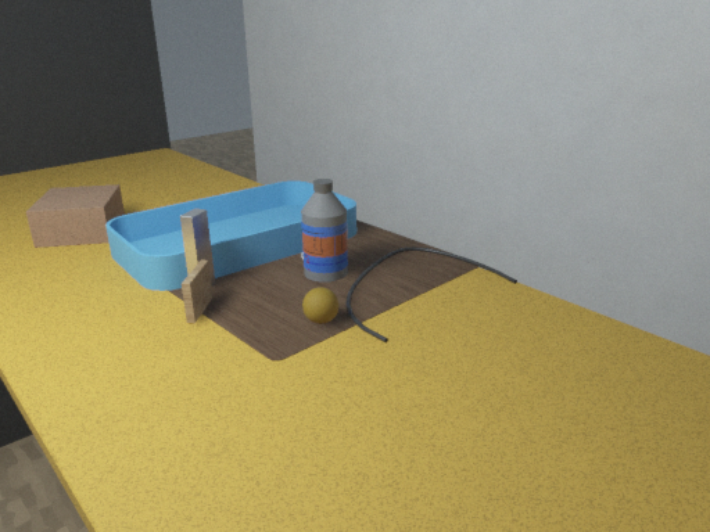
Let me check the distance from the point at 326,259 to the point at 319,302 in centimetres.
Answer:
About 14.5 centimeters.
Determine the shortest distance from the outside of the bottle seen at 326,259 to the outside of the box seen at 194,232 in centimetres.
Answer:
About 13.9 centimeters.
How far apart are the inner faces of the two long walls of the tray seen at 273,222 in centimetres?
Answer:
About 21.8 centimeters.
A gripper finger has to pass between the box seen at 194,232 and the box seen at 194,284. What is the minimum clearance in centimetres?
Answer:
About 1.2 centimeters.
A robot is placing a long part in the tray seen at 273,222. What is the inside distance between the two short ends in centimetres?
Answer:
About 39.8 centimeters.
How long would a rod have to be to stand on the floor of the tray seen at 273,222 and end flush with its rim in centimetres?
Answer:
About 5.0 centimeters.
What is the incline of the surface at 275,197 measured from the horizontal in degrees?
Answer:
About 90°.
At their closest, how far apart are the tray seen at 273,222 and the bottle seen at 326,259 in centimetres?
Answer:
About 5.9 centimeters.
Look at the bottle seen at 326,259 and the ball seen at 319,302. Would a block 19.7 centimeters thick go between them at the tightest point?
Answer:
No.
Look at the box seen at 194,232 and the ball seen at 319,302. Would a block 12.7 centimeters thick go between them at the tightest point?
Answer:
Yes.
